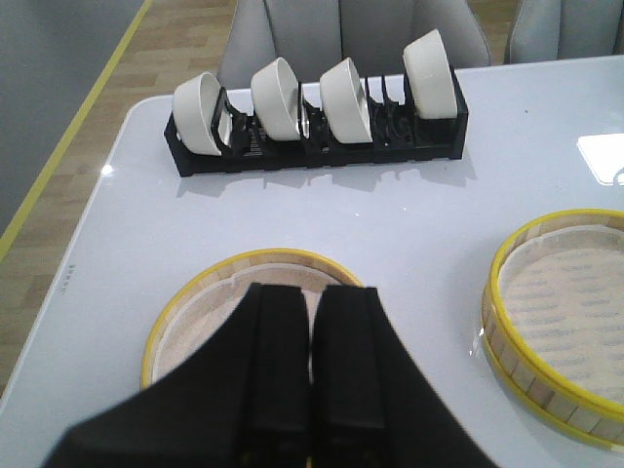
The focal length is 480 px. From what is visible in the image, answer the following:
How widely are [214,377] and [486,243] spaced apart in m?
0.535

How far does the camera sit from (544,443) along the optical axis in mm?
409

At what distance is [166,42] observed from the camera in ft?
9.406

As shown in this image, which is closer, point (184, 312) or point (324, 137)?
point (184, 312)

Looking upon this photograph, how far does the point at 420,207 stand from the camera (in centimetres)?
61.4

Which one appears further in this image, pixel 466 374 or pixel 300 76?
pixel 300 76

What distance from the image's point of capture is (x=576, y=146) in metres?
0.664

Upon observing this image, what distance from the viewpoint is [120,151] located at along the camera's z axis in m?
0.747

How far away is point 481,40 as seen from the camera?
0.829 m

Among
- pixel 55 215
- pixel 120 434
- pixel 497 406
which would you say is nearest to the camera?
pixel 120 434

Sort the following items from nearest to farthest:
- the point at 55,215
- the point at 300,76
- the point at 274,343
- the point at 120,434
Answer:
1. the point at 120,434
2. the point at 274,343
3. the point at 300,76
4. the point at 55,215

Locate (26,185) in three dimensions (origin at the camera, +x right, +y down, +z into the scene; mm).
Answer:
(-1191, -111, 2007)

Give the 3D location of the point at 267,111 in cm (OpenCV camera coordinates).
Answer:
(-6.0, -13.4, 63.8)

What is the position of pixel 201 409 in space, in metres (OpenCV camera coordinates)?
(-0.016, 0.029, 0.070)

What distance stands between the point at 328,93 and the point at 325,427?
0.582 m

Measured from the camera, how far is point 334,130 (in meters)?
0.641

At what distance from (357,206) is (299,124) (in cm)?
14.4

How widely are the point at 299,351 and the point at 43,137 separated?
2.443 m

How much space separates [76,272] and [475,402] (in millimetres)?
472

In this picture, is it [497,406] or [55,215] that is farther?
[55,215]

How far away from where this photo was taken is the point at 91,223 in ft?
2.112

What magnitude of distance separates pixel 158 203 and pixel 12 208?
1.575m

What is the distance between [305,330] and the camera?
0.320 ft
